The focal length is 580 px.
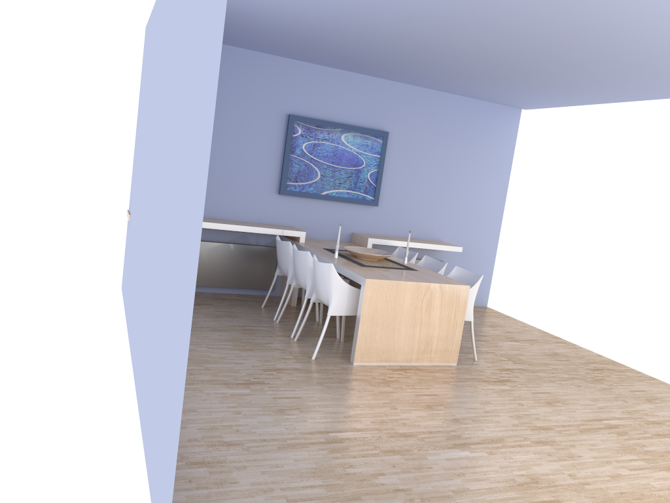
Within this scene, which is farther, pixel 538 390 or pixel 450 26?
pixel 538 390

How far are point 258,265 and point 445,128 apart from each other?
9.56ft

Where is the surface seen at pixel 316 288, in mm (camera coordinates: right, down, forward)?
(-158, 314, 4921)

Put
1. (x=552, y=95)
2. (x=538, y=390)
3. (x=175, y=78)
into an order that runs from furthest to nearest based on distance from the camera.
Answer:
(x=552, y=95)
(x=538, y=390)
(x=175, y=78)

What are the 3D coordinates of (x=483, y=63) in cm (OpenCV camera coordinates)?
(138, -174, 538)

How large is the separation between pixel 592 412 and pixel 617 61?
2765 mm

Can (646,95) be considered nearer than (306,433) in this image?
No

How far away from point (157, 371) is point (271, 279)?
4065 mm

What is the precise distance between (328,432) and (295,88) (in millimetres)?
4264

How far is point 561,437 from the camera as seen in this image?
3.82 m

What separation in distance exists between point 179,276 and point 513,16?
2932 mm

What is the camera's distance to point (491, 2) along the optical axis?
365cm

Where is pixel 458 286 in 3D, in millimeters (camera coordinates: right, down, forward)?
(1055, 299, 4962)

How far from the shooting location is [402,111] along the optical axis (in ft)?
23.2

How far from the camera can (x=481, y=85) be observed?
21.1ft

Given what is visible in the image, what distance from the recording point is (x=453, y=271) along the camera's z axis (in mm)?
5634

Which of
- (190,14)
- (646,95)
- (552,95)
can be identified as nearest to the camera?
(190,14)

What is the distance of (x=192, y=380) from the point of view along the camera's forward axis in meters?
3.91

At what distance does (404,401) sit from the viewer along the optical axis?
161 inches

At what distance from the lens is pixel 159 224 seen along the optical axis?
10.1 ft

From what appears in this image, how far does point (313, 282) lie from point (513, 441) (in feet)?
7.44

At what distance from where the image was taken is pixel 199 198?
1.96 meters

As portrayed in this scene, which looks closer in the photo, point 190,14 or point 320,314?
point 190,14
